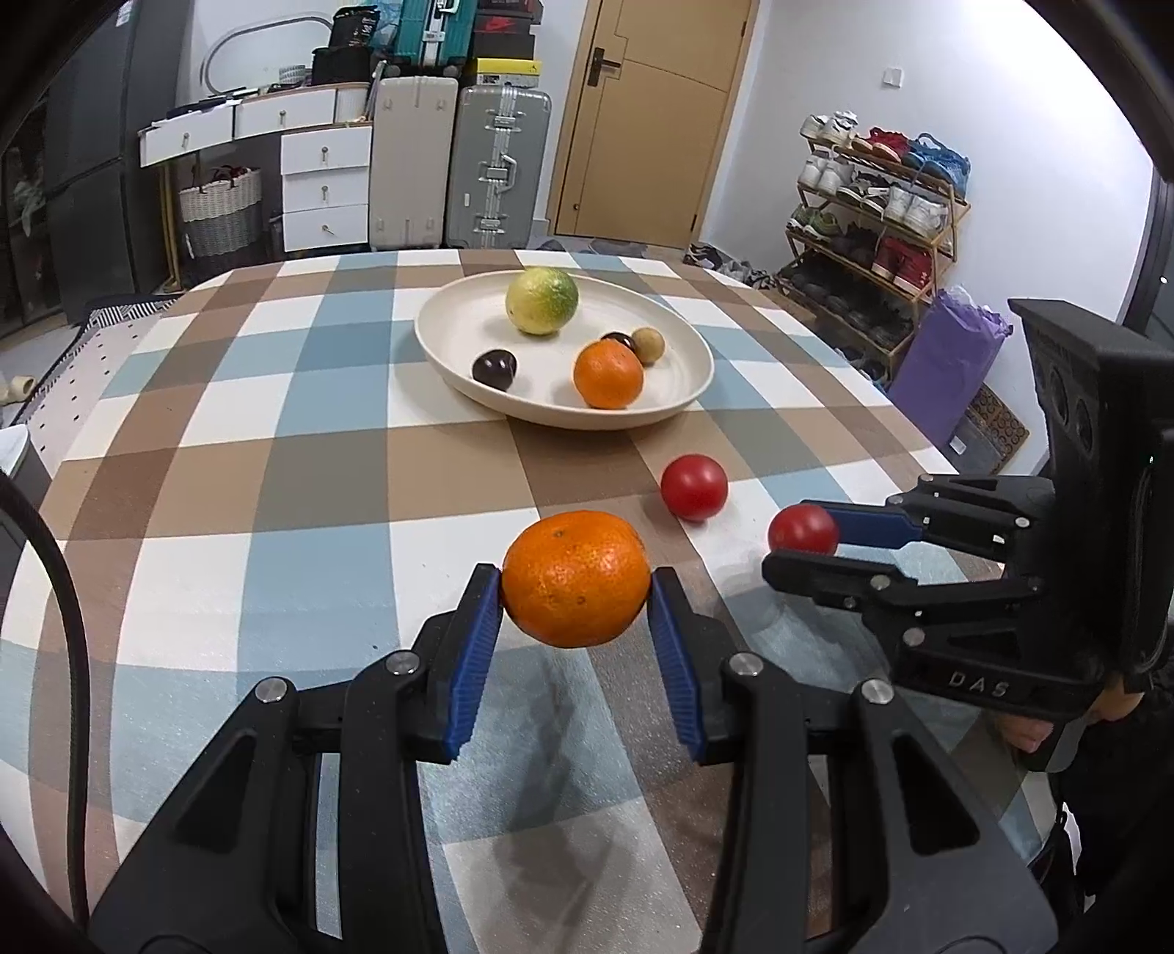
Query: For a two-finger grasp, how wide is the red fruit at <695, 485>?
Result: 1.2in
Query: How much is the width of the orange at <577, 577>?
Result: 1.6in
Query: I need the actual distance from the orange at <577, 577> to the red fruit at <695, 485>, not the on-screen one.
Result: 4.1in
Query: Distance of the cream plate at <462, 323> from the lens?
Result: 12.0in
